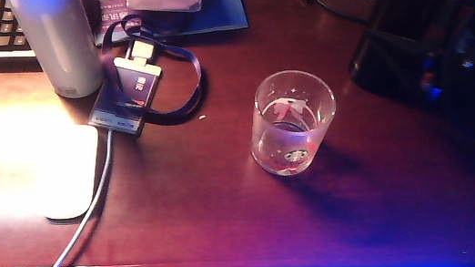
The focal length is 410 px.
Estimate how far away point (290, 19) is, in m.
0.59
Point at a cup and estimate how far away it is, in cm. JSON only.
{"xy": [295, 105], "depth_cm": 44.2}
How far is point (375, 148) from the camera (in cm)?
48.5
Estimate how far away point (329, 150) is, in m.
0.48
